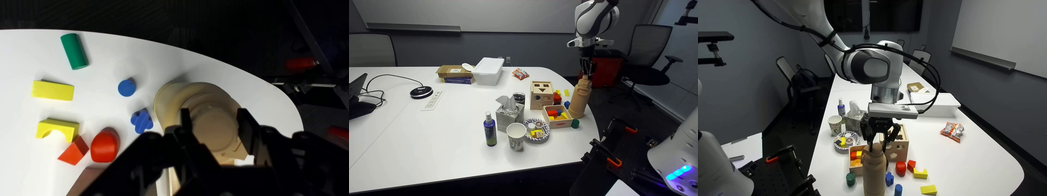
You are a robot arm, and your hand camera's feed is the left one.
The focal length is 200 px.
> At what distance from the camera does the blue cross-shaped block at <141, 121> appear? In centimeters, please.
about 37 cm
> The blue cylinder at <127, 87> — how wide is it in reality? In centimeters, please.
about 3 cm
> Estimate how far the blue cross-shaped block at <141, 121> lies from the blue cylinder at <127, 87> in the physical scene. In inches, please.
about 3 in
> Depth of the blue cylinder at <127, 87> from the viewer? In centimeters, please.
about 35 cm
